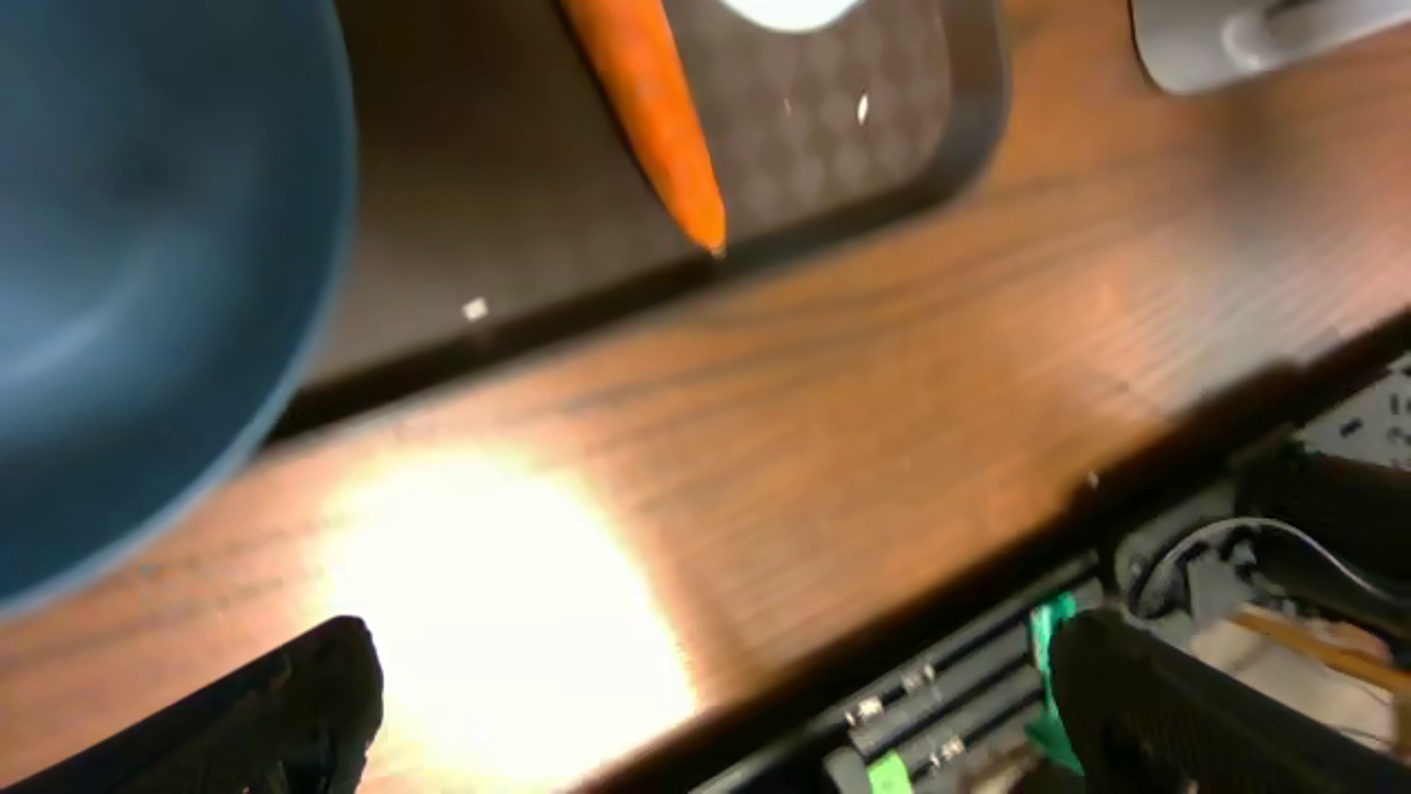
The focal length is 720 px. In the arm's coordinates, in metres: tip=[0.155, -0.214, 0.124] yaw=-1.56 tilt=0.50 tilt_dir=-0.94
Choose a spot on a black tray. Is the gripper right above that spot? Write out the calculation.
Black tray: at (521, 245)
Spot straight below the gripper: (527, 439)
Gap right in the picture ~ 0.001 m
Gap up in the picture ~ 0.057 m
Picture right, in the arm's axes = (cos(yaw), sin(yaw)) = (cos(-1.56), sin(-1.56)) = (0.011, -1.000)
Picture up, in the arm's axes = (-sin(yaw), cos(yaw)) = (1.000, 0.011)
Move = gap right * picture right + gap up * picture up = 0.001 * (0.011, -1.000) + 0.057 * (1.000, 0.011) = (0.057, 0.000) m
Target = tip + move = (0.155, -0.214) + (0.057, 0.000) = (0.212, -0.214) m
Length of the move = sqrt(0.057**2 + 0.000**2) = 0.057 m
Lined up (within 0.02 m)? 0.057 >= 0.02, so no
